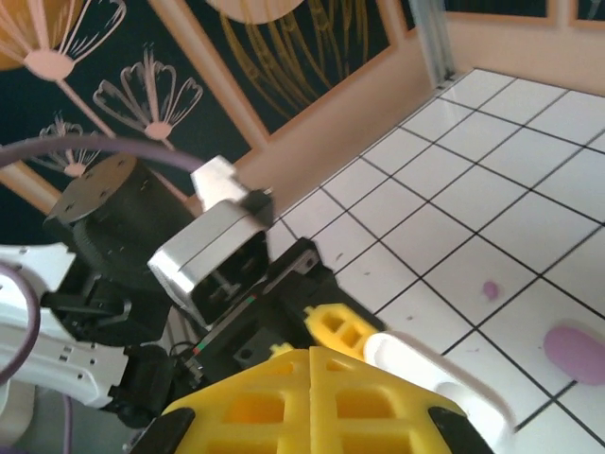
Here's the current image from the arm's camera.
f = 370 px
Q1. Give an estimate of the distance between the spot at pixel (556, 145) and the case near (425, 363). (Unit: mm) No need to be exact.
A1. 552

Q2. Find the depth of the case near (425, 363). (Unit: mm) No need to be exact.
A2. 141

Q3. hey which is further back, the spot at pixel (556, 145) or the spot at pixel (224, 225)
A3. spot at pixel (556, 145)

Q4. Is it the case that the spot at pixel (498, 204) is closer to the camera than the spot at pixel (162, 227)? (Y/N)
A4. N.

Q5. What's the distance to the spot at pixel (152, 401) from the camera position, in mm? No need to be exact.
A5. 440

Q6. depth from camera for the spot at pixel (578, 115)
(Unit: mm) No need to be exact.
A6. 562

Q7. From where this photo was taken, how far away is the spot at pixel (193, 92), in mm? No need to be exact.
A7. 633

